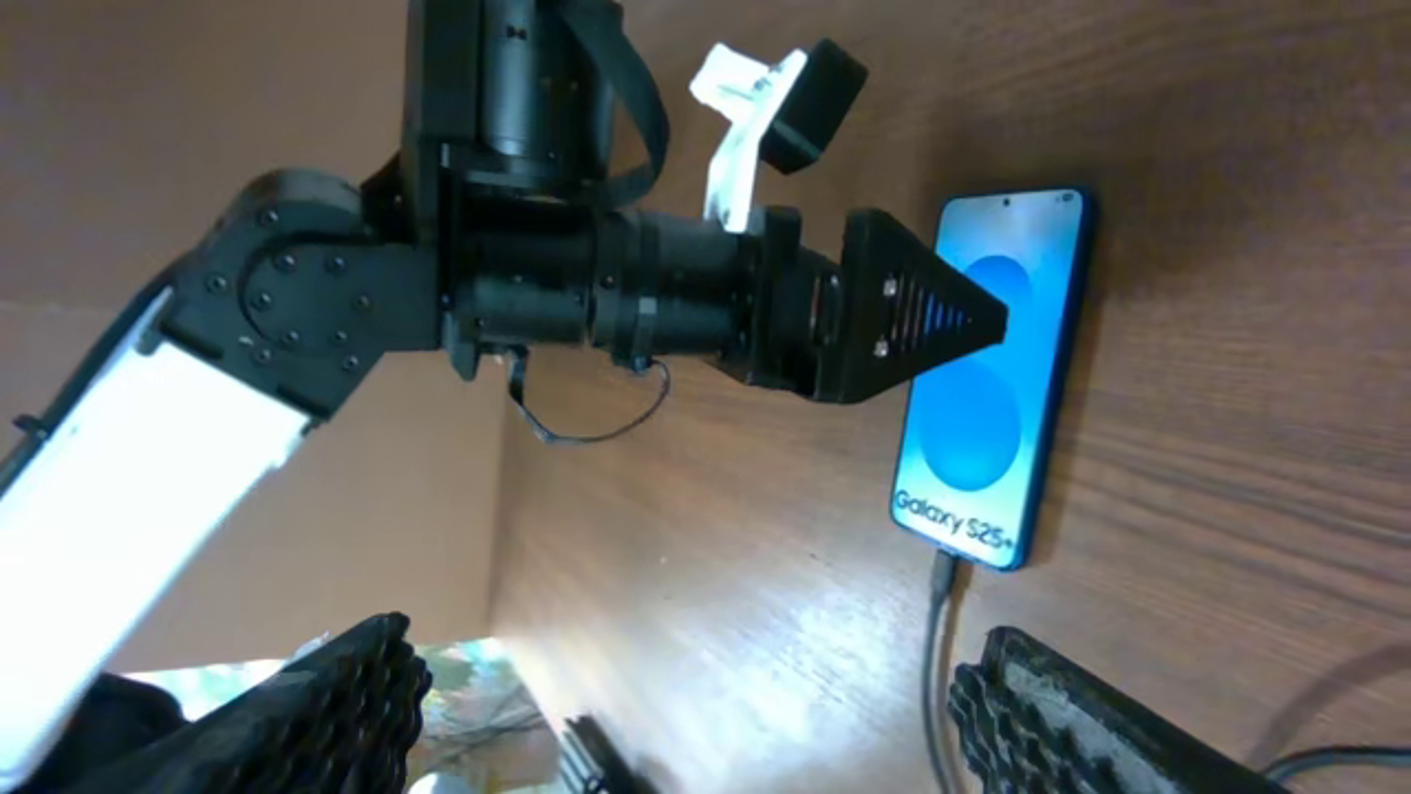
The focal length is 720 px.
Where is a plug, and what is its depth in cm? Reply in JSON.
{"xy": [944, 578], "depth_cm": 33.0}
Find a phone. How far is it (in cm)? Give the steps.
Location: (993, 376)
Endpoints: (958, 554), (1021, 194)
Size in the image = √((1021 - 958)² + (554 - 194)²) = 365 px
Real size ≈ 15.7 cm
Distance from the camera = focal length × real size / size in the image = 720 × 15.7 / 365 = 31.0 cm
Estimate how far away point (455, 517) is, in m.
0.945
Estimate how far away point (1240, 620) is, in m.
0.230
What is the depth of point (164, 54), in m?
0.707
